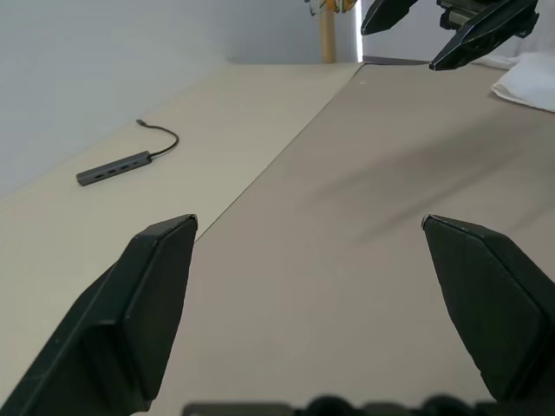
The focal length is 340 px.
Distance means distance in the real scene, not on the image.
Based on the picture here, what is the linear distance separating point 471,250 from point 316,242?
252 mm

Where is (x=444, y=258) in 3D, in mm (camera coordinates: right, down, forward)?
(47, 14, 95)

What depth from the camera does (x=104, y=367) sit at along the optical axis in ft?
0.199

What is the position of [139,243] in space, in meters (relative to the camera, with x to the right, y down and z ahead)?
(-0.030, 0.008, 0.076)

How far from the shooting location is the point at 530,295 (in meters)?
0.062

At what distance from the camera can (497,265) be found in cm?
7.1

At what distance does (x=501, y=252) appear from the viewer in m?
0.073

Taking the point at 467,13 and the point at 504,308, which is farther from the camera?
the point at 467,13

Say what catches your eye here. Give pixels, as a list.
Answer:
- shorts (527,86)

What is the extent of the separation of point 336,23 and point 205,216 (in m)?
0.597

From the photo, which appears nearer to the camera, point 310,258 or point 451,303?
point 451,303

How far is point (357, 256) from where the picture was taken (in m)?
0.309

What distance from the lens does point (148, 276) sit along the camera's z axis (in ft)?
0.220

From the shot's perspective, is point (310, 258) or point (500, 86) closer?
point (310, 258)

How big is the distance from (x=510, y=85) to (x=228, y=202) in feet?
1.637

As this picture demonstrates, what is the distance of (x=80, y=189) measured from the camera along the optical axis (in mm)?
550

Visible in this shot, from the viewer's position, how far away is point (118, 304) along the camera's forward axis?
6.1 centimetres
